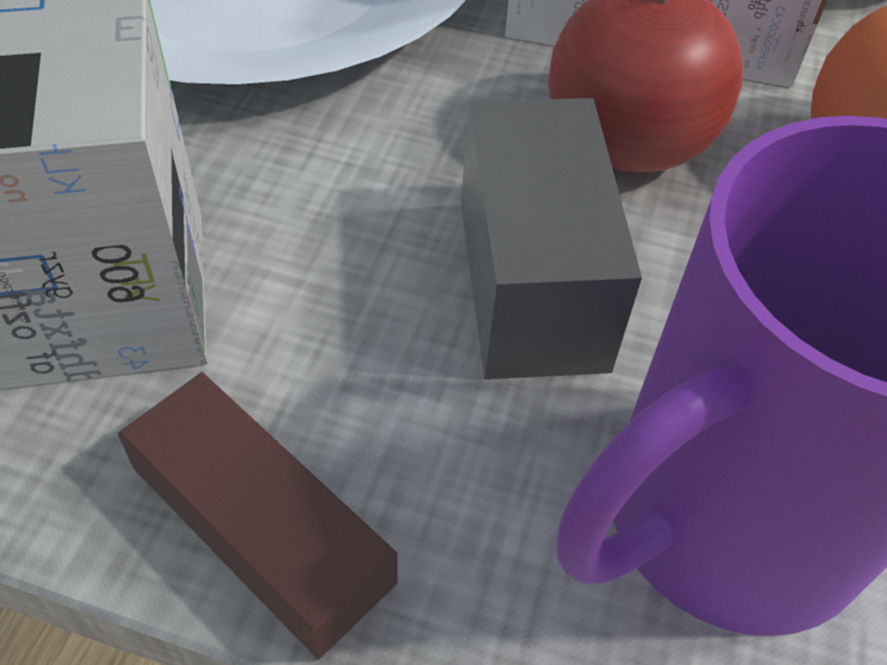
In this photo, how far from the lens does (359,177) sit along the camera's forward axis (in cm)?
35.7

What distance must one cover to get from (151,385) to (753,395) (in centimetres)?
18.7

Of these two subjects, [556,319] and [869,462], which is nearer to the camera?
[869,462]

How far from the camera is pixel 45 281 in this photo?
26.1cm

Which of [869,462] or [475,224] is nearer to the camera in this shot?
[869,462]

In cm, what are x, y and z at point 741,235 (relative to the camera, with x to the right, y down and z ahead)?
(7.2, -2.4, 23.2)

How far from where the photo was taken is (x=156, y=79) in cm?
26.4

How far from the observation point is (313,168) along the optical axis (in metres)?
0.359

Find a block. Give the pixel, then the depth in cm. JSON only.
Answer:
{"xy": [545, 239], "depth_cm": 27.7}

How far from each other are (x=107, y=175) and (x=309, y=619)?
119 millimetres

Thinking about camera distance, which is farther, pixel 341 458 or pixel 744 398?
pixel 341 458

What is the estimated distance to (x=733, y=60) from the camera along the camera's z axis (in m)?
0.325

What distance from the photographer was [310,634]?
236 mm

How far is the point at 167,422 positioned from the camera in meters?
0.266

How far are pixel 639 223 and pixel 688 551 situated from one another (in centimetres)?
14.3

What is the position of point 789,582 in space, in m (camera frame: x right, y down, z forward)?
(0.083, 0.060, 0.230)

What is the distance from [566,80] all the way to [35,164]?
18.0 cm

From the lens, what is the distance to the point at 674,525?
239mm
